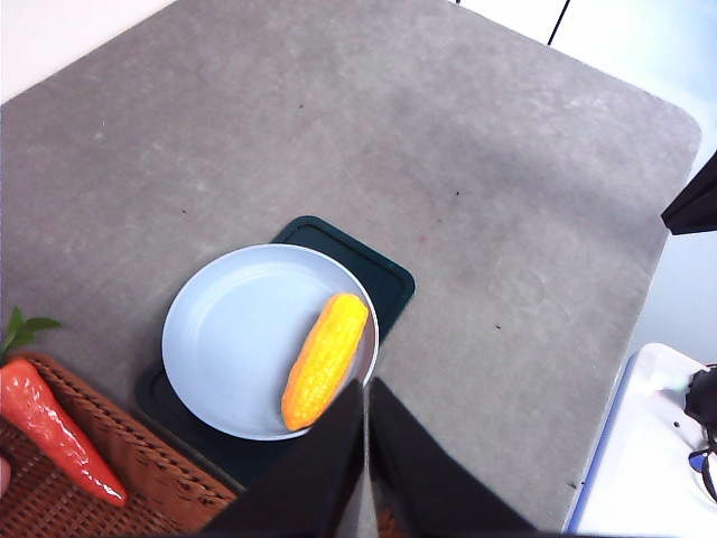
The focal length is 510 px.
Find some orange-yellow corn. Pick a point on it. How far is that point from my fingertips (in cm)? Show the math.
Where the fingertips would meet: at (371, 391), depth ~ 12.3 cm
Orange-yellow corn: at (319, 369), depth ~ 46.5 cm
Ahead = object depth - fingertip depth = 46.5 - 12.3 = 34.2 cm
Right of the fingertips ~ -4.4 cm
Down from the fingertips ~ 6.2 cm
Distance = sqrt(ahead**2 + right**2 + down**2) = sqrt(34.2**2 + (-4.4)**2 + 6.2**2) = 35.0 cm
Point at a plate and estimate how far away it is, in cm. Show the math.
Location: (242, 316)
Edges: (185, 405), (350, 272)
Apparent span = sqrt((350 - 185)**2 + (405 - 272)**2) = 212 px
True span ~ 20.6 cm
Depth = focal length * true span / apparent span = 510 * 20.6 / 212 = 49.6 cm
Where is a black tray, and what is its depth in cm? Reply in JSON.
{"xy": [242, 458], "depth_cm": 45.0}
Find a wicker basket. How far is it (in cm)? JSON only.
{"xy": [175, 498], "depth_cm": 39.6}
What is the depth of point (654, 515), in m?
0.463
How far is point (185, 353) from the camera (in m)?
0.482
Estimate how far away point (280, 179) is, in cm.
63.6
